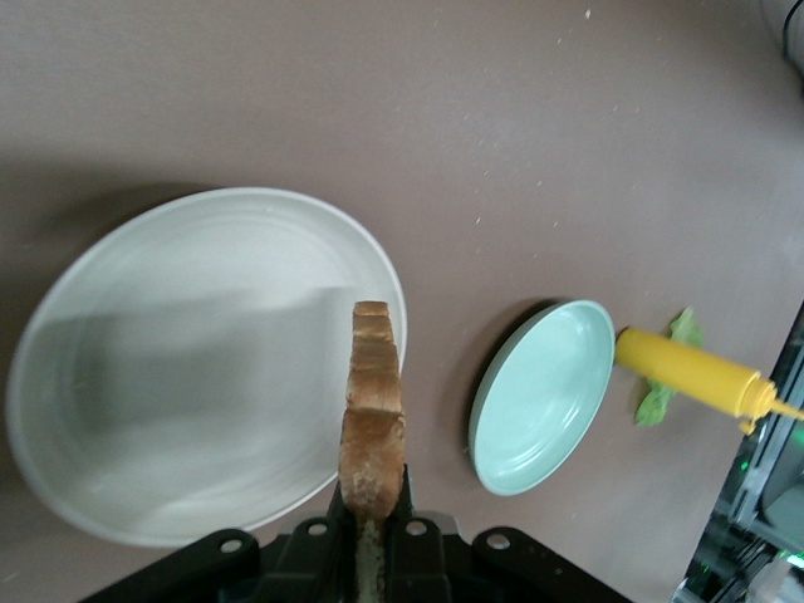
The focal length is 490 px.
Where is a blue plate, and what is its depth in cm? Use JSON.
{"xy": [545, 382], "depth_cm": 50.2}
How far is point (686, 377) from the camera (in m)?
0.52
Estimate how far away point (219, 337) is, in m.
0.26
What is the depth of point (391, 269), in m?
0.30
